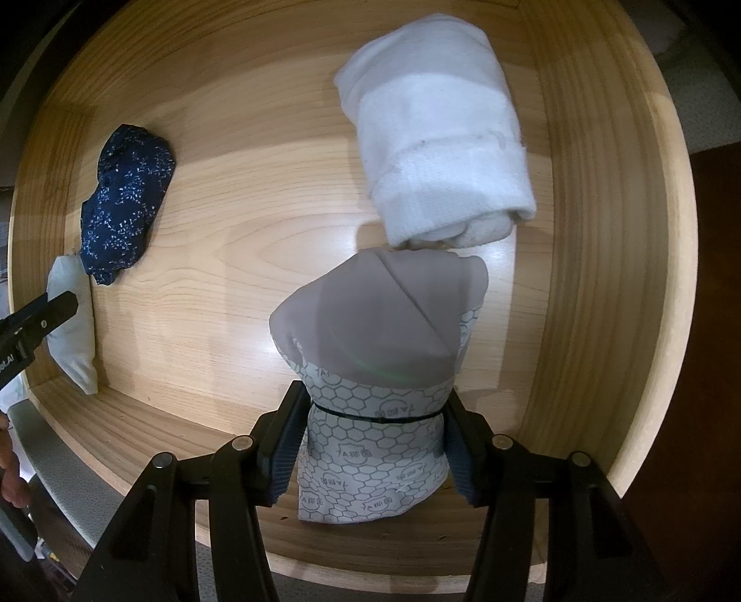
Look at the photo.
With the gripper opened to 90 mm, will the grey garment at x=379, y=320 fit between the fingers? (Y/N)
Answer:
Y.
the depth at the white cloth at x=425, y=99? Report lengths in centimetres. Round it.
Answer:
8 cm.
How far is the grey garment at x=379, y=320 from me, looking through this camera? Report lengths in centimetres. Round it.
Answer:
9 cm.
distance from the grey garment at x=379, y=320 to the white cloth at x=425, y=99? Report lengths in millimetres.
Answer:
76 mm.
